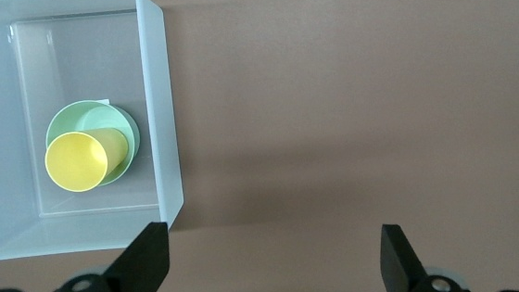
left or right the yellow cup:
Left.
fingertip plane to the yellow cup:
29 centimeters.
